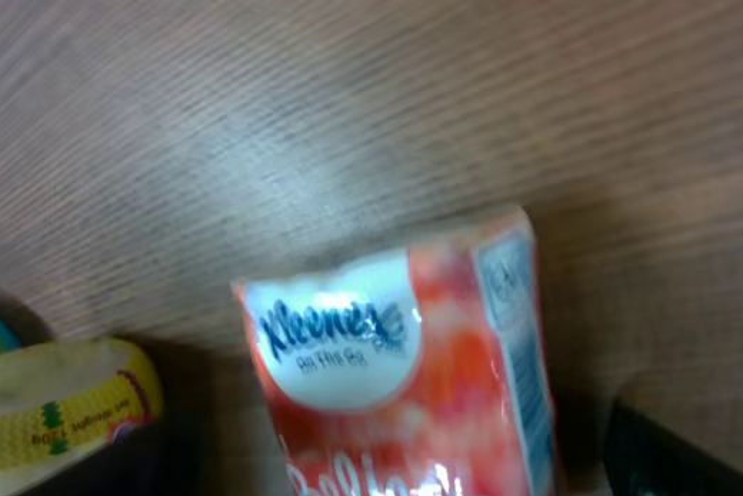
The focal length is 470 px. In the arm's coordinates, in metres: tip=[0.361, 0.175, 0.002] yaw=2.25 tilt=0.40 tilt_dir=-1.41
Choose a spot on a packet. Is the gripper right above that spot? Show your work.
Packet: pixel (420, 438)
Going straight down, the gripper lands at: (404, 425)
Error right in the picture ~ 0.008 m
Error up in the picture ~ 0.009 m (measured parallel to the ground, though from here the point appears below the landing spot)
Picture right, in the arm's axes = (cos(yaw), sin(yaw)) = (cos(2.25), sin(2.25)) = (-0.628, 0.778)
Picture up, in the arm's axes = (-sin(yaw), cos(yaw)) = (-0.778, -0.628)
Move = error right * picture right + error up * picture up = 0.008 * (-0.628, 0.778) + 0.009 * (-0.778, -0.628) = (-0.012, 0.001) m
Goal = tip + move = (0.361, 0.175) + (-0.012, 0.001) = (0.349, 0.176) m
Distance to move = sqrt((-0.012)**2 + 0.001**2) = 0.012 m
Lined up (within 0.02 m)? 0.012 < 0.02, so yes
